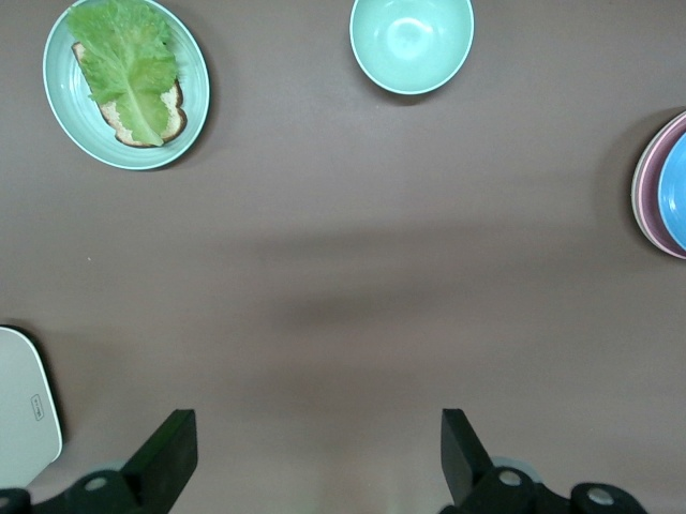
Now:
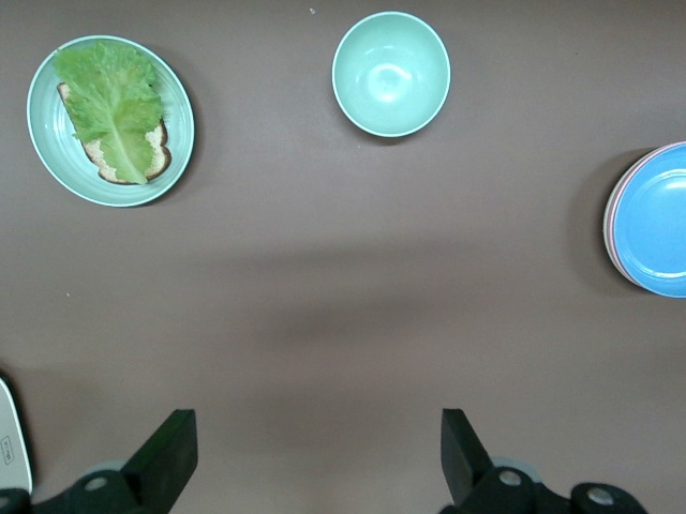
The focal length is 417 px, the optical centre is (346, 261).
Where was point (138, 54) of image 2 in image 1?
[152, 10]
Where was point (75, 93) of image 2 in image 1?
[90, 53]
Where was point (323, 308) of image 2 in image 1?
[340, 274]
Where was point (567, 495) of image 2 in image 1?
on the gripper
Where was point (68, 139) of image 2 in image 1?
[84, 101]
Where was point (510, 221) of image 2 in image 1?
[534, 184]
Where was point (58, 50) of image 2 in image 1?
[72, 8]
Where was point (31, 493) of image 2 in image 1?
[61, 448]
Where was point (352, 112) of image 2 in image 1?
[370, 70]
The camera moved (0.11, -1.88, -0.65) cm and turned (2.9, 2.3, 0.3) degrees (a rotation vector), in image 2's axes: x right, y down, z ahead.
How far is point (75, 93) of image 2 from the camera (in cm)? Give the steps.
Match in image 1: (90, 53)
Lens distortion: small
With the camera's turn undone = (90, 53) rotated by (-2.9, -2.3, -0.3) degrees = (72, 75)
Shift in y = 75 − 93 = -18 px
Pixels from centre = 75 − 261 = -186 px
Depth = (focal length × move down − pixels from centre × move ahead) ÷ shift = (417 × (-1.88) − (-186) × (-0.65)) ÷ (-18) = (-783.96 − 120.9) ÷ (-18) = -904.86 ÷ (-18) = 50.3 cm
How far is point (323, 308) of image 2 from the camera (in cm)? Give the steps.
Match in image 1: (340, 274)
Lens distortion: small
With the camera's turn undone = (340, 274) rotated by (-2.9, -2.3, -0.3) degrees = (323, 295)
Shift in y = 295 − 308 = -13 px
Pixels from centre = 295 − 261 = 34 px
Depth = (focal length × move down − pixels from centre × move ahead) ÷ shift = (417 × (-1.88) − 34 × (-0.65)) ÷ (-13) = (-783.96 − (-22.1)) ÷ (-13) = -761.86 ÷ (-13) = 58.6 cm
